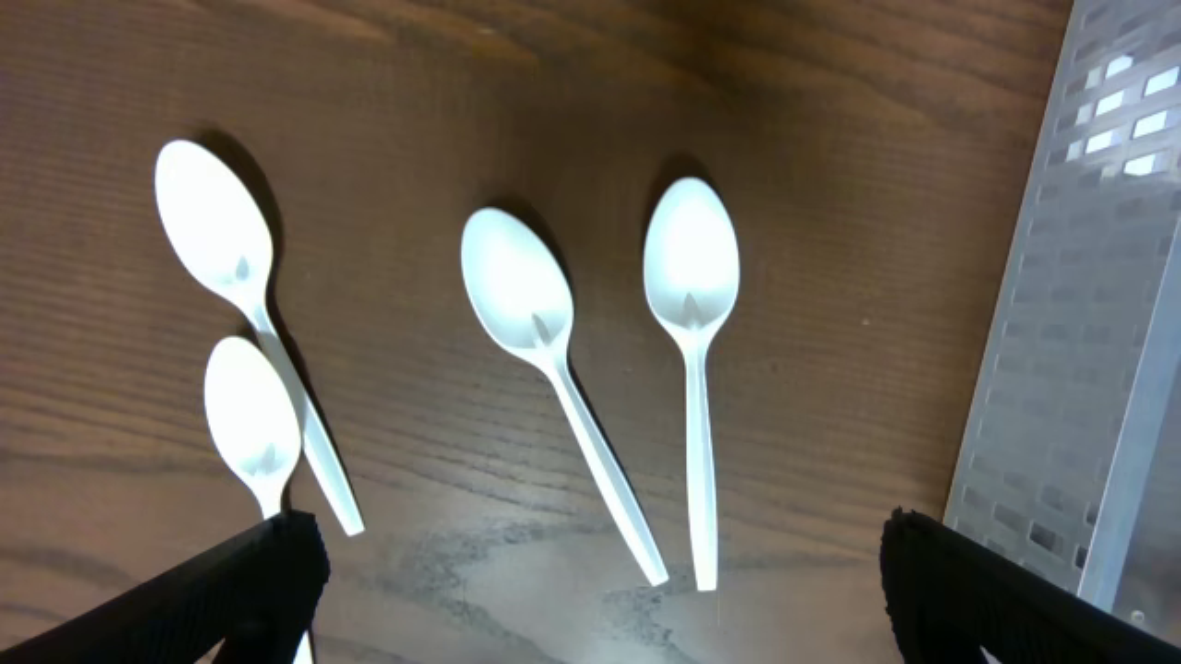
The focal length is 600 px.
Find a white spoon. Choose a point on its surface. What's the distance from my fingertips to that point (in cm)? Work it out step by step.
Where the fingertips would meet: pixel (589, 545), depth ~ 9.5 cm
White spoon: pixel (248, 403), depth ~ 23.6 cm
Ahead = object depth - fingertip depth = 23.6 - 9.5 = 14.1 cm
Right of the fingertips ~ -13.7 cm
Down from the fingertips ~ -0.6 cm
Total distance = sqrt(ahead**2 + right**2 + down**2) = sqrt(14.1**2 + (-13.7)**2 + (-0.6)**2) = 19.7 cm
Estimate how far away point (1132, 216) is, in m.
0.19
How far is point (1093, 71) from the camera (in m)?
0.22
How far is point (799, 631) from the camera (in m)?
0.25
